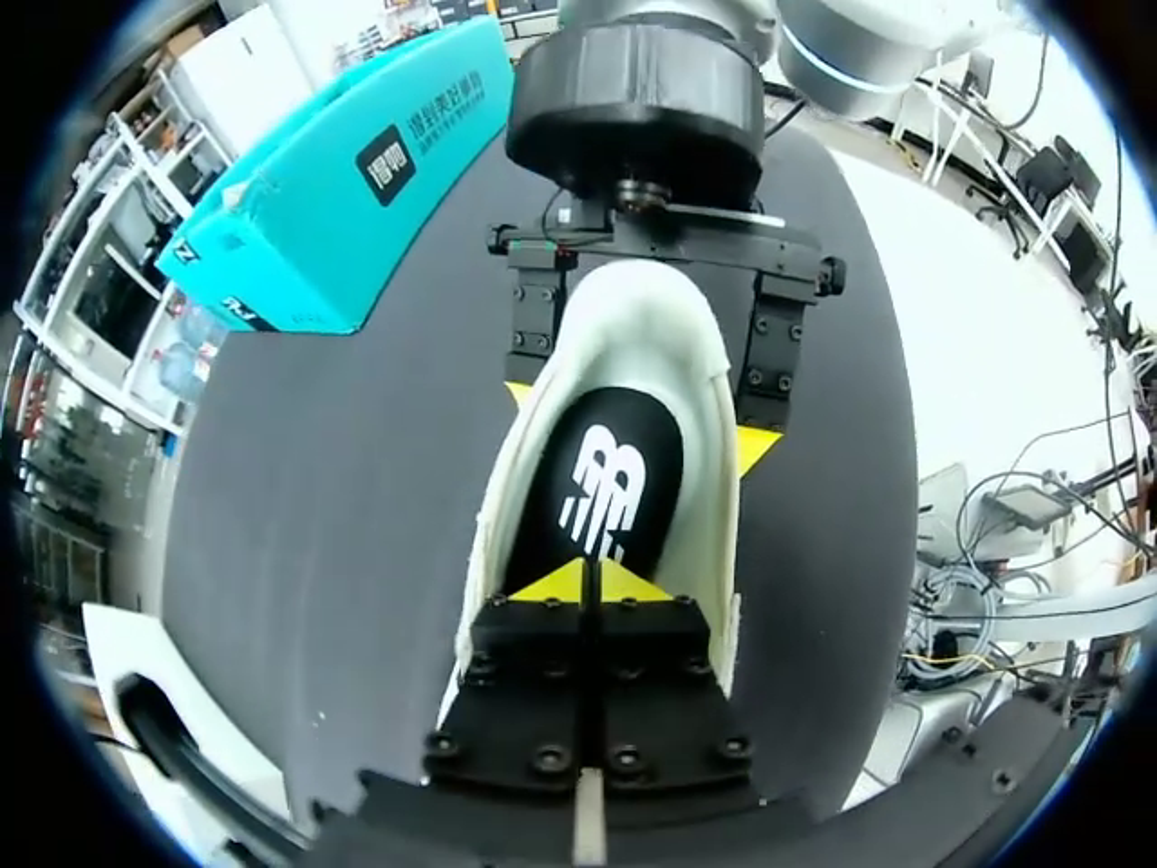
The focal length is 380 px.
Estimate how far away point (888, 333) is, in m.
0.21
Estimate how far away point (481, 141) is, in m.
0.34
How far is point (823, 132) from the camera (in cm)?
33.9
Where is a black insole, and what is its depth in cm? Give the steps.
Location: (608, 478)
Opposite edges: (533, 481), (670, 519)
Span in the image = √((670 - 533)² + (519 - 481)²) = 142 px
Real span ≈ 5.1 cm
Distance from the camera = focal length × real span / span in the image = 380 × 5.1 / 142 = 13.6 cm
